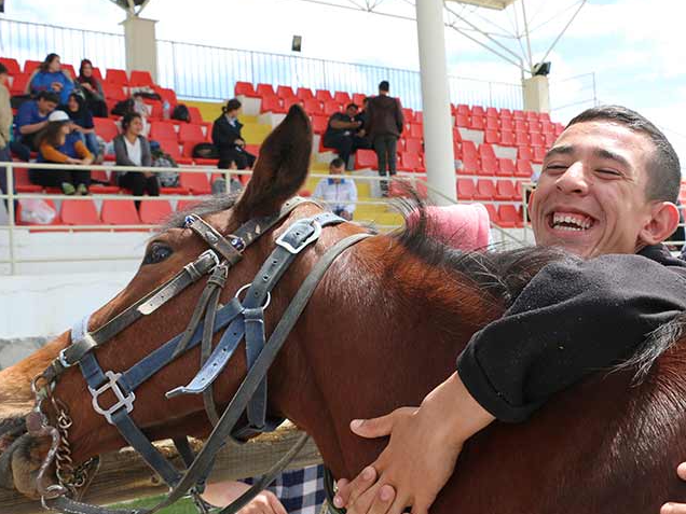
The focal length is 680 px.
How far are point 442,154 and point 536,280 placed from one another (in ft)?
25.2

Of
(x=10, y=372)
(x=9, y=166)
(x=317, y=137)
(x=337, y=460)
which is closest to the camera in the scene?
(x=337, y=460)

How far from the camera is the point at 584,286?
1.17 meters

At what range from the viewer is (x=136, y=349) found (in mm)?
1703

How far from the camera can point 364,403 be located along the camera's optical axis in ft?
4.88

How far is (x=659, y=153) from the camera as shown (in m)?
1.72

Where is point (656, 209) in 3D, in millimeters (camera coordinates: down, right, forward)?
(-119, 788, 1704)

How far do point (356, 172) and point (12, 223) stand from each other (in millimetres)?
6910

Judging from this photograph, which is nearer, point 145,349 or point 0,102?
point 145,349

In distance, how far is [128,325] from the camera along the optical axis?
172 cm

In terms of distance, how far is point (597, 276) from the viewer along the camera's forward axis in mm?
1180

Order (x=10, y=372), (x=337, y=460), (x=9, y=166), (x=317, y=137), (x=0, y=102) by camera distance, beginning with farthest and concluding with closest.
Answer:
(x=317, y=137) > (x=0, y=102) > (x=9, y=166) > (x=10, y=372) > (x=337, y=460)

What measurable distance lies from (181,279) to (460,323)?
69 cm

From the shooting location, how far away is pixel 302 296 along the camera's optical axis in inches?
61.7

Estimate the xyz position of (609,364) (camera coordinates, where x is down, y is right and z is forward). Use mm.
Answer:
(195, 481, 1223)

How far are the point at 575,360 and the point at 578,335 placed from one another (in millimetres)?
48

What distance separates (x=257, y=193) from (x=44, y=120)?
8.36 meters

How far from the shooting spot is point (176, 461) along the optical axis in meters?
1.98

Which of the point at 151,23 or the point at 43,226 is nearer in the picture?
the point at 43,226

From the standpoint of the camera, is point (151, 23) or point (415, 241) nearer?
point (415, 241)

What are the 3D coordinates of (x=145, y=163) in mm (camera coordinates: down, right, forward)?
(-1262, -2661, 9265)

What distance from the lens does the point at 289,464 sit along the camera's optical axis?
7.06 ft

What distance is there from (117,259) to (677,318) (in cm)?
655
